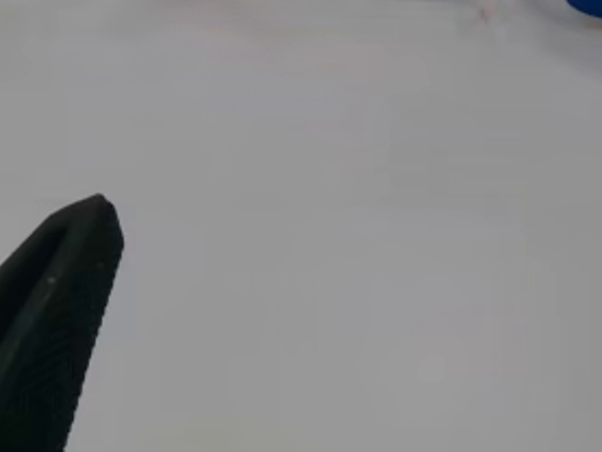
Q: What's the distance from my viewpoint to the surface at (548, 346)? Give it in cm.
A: About 28.2 cm.
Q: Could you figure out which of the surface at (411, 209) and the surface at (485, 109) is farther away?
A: The surface at (485, 109).
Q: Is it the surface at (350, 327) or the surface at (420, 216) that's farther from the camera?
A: The surface at (420, 216).
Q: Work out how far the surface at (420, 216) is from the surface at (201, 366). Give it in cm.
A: About 13.2 cm.
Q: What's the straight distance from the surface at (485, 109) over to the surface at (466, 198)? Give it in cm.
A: About 8.6 cm.
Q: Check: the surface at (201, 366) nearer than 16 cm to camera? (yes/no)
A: No.
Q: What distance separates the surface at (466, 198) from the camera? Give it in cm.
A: About 35.2 cm.
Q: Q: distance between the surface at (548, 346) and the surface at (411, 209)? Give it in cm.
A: About 9.7 cm.
